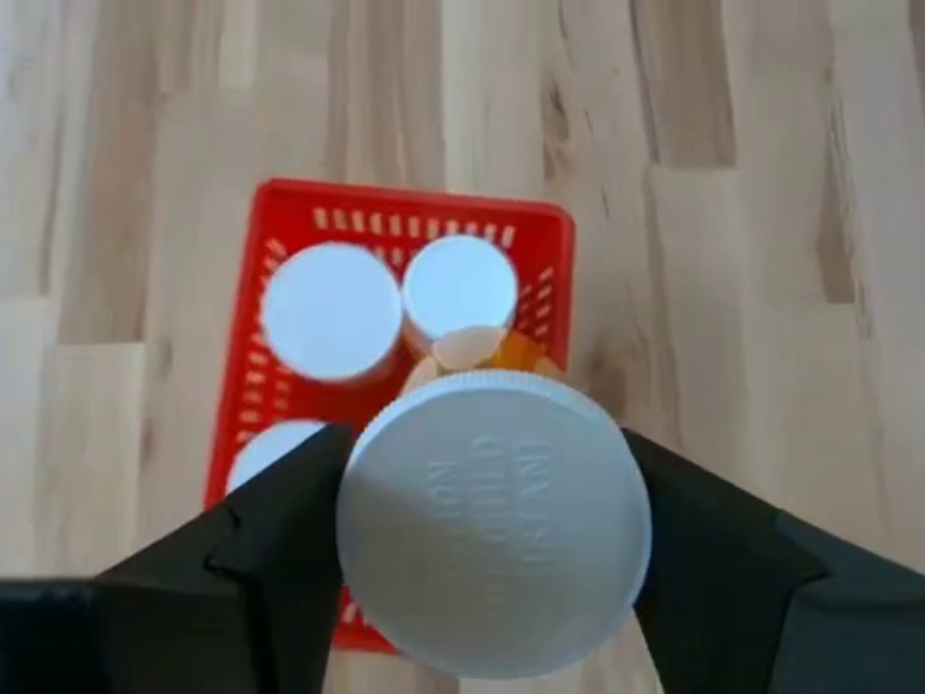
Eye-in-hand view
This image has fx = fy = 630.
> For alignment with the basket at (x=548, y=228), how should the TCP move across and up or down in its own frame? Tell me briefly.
Shift 31 millimetres right and 21 millimetres up.
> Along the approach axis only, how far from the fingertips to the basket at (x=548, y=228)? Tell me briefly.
It's 126 millimetres.
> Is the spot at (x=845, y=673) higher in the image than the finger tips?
No.
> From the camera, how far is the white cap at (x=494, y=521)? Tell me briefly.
I'd estimate 89 millimetres.
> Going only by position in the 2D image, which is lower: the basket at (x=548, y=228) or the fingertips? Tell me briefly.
The fingertips are lower in the 2D image.
